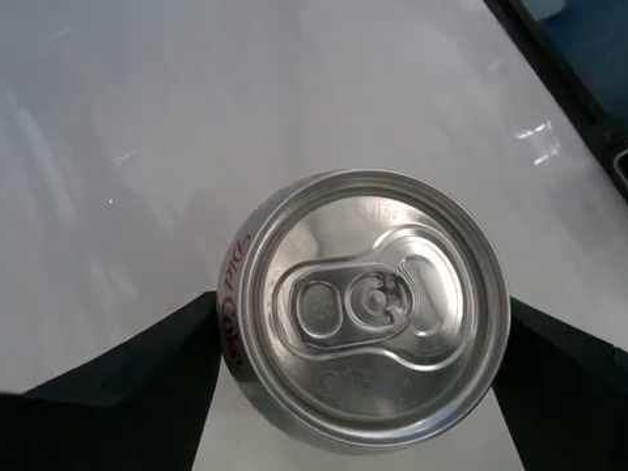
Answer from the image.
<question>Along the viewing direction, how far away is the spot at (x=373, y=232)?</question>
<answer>I'd say 9.1 centimeters.</answer>
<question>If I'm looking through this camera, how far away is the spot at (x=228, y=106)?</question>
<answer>The spot at (x=228, y=106) sits about 23.1 centimeters away.</answer>
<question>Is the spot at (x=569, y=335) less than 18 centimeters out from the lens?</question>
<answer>Yes</answer>
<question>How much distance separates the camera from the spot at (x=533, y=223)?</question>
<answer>Somewhere near 21.9 centimeters.</answer>
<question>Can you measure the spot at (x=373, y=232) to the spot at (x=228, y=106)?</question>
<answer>Approximately 16.7 centimeters.</answer>
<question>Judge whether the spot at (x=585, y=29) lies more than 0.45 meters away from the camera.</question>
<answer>No</answer>
